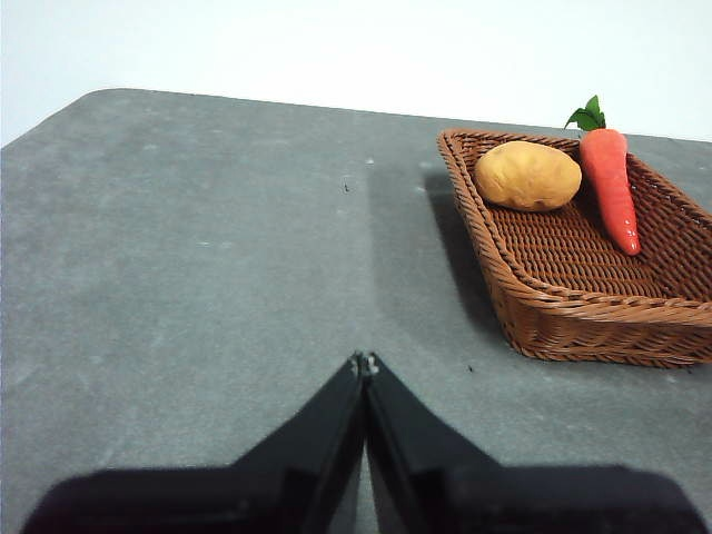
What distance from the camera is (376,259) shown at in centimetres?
39.8

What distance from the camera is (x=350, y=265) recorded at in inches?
15.20

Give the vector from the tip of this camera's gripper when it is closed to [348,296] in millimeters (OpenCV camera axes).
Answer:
(-11, -7, 220)

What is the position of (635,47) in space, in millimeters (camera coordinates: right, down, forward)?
(380, -309, 710)

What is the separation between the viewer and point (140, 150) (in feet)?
1.723

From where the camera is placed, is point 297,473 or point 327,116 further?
point 327,116

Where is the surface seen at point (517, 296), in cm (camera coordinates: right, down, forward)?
(8.2, 1.5, 27.1)

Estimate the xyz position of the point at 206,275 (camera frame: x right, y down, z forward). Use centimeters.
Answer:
(-11.1, 0.5, 35.6)

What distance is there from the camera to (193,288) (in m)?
0.341

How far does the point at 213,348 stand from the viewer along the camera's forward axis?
0.972 feet

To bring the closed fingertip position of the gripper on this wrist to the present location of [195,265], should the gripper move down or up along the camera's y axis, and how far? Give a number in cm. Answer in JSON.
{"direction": "up", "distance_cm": 2.9}

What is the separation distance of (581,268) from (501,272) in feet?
0.483

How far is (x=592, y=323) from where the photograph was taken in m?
0.277

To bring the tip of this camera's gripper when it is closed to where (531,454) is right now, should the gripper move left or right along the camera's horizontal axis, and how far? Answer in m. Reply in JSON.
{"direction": "right", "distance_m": 0.085}

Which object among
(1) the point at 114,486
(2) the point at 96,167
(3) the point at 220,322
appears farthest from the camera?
(2) the point at 96,167

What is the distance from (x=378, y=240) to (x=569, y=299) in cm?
18.7

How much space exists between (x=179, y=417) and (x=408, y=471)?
0.208 meters

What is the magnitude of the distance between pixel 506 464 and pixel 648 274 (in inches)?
9.14

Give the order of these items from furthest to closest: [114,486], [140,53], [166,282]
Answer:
[140,53] → [166,282] → [114,486]

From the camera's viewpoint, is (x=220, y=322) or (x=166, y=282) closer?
(x=220, y=322)

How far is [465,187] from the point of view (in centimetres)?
37.8

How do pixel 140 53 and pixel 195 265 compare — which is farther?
pixel 140 53

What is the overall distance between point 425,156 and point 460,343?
0.337 m

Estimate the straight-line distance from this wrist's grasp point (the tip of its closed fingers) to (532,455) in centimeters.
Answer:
16.7

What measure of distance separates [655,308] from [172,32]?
66.2cm

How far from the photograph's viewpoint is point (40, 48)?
0.666 meters

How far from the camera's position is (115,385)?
0.266 metres
